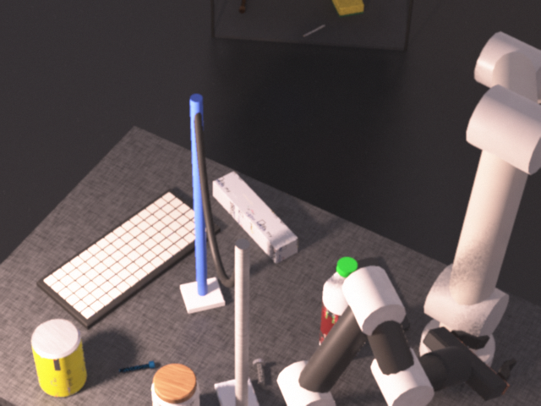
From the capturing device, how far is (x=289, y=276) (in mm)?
2189

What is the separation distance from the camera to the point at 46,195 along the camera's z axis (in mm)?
3122

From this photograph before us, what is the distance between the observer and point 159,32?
3.537 m

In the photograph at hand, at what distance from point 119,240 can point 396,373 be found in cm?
67.3

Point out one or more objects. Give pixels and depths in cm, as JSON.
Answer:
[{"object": "can", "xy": [59, 357], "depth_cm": 193.8}, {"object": "bolt", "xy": [259, 366], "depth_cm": 204.8}]

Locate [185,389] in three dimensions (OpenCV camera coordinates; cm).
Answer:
(-12.5, 27.4, 190.9)

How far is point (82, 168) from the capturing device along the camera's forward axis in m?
3.185

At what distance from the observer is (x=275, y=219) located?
2.224m

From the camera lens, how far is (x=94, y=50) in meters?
3.482

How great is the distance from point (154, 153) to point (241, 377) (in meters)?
0.605

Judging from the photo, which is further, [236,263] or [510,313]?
[510,313]

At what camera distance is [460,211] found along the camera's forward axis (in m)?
3.115

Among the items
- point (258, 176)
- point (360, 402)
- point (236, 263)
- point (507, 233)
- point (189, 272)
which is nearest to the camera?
point (236, 263)

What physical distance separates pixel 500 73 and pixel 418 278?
15.97 inches

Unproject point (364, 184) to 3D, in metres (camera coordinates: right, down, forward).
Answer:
(0.230, -0.044, 3.167)

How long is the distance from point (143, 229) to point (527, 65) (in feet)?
2.308

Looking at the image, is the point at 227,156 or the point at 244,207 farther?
the point at 227,156

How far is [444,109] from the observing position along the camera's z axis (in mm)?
3353
